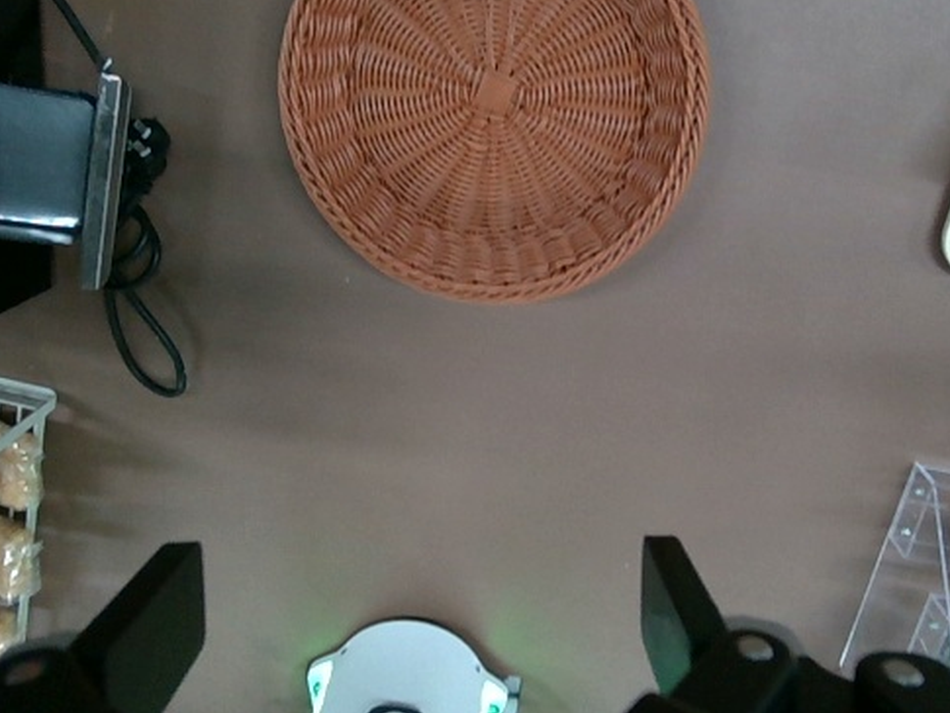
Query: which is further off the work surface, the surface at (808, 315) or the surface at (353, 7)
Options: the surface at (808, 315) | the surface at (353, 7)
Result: the surface at (353, 7)
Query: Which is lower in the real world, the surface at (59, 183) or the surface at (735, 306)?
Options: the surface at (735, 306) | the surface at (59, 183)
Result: the surface at (735, 306)
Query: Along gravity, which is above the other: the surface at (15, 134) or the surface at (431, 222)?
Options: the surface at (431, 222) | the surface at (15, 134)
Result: the surface at (15, 134)
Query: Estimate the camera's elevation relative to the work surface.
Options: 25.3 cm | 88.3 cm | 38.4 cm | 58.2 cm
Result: 58.2 cm
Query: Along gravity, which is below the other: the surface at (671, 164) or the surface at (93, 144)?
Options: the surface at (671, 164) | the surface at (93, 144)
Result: the surface at (671, 164)
